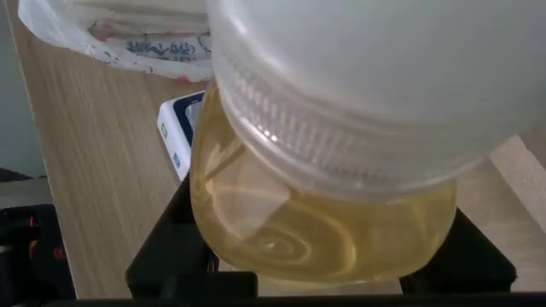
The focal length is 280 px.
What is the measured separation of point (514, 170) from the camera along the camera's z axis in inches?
8.36

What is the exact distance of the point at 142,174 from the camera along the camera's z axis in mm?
355

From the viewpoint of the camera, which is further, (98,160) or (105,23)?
(105,23)

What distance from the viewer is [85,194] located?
1.058 ft

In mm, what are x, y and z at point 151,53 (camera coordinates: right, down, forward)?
(-193, -158, 440)

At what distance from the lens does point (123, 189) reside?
339 mm

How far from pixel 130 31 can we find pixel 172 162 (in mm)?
235

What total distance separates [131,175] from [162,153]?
1.90 inches

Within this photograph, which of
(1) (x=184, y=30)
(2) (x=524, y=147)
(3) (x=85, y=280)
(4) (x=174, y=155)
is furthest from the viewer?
(1) (x=184, y=30)

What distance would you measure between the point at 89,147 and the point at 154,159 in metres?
0.079

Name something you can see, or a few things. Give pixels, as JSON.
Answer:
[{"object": "yellow liquid", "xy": [323, 213]}]

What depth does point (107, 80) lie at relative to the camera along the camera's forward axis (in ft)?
1.289

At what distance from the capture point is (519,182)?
21.2cm

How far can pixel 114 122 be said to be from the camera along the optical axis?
0.371m

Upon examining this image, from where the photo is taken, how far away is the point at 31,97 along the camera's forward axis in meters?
0.345

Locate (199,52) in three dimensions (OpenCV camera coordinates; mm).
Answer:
(-125, -170, 471)

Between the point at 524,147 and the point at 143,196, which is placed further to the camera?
the point at 143,196

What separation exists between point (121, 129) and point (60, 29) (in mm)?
149
